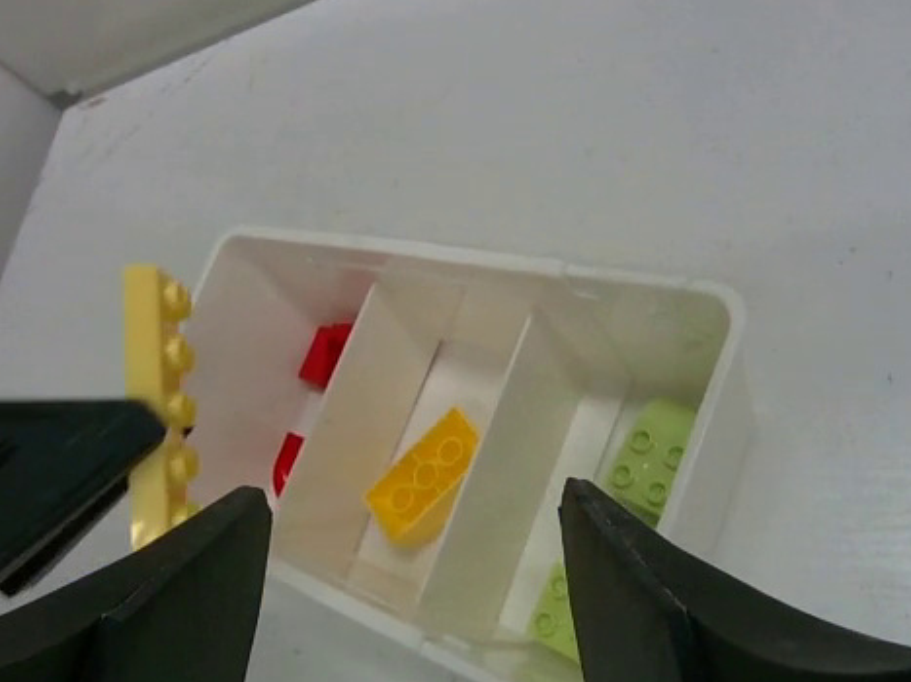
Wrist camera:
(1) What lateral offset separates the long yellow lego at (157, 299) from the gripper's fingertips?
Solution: Left: 7.2 cm.
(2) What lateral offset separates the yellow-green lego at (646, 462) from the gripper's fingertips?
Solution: Right: 8.8 cm.
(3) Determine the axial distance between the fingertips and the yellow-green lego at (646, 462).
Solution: 9.7 cm.
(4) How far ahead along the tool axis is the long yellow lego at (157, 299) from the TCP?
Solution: 7.5 cm.
